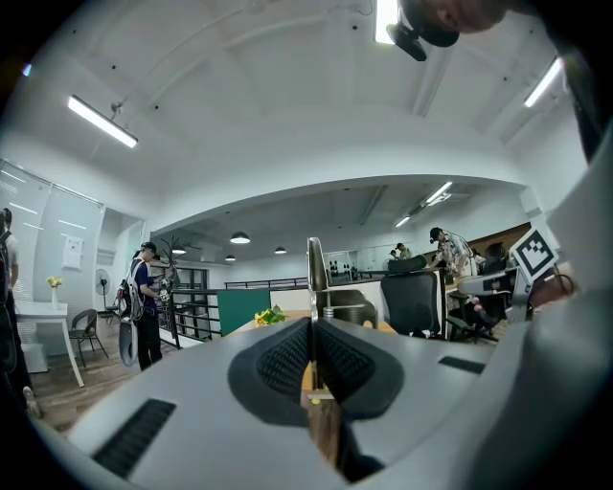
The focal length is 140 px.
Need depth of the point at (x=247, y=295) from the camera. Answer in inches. 57.0 in.
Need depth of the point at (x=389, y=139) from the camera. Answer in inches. 62.1 in.
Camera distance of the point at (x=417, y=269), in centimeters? 110.4 cm.
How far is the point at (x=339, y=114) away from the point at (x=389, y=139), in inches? 35.0 in.
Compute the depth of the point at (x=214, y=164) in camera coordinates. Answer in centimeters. 207.9 cm.
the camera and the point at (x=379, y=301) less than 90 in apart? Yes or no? Yes.
